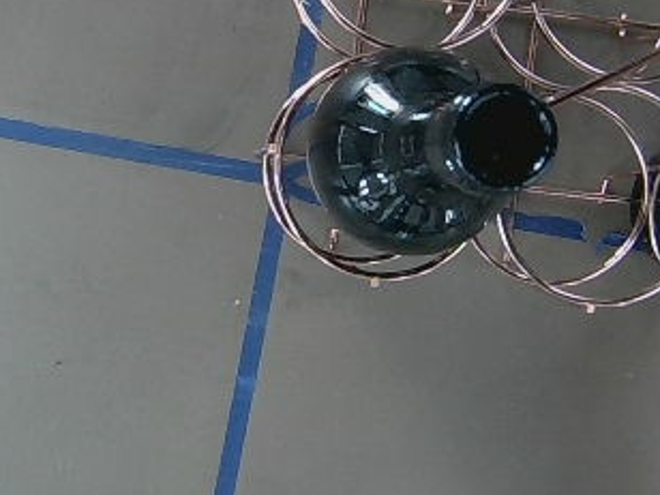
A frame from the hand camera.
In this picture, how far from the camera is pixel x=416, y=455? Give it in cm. around 50.8 cm
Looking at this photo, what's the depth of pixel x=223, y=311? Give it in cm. around 49.1 cm
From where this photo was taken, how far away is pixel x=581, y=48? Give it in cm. around 49.8 cm
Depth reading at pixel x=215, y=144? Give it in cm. around 48.3 cm
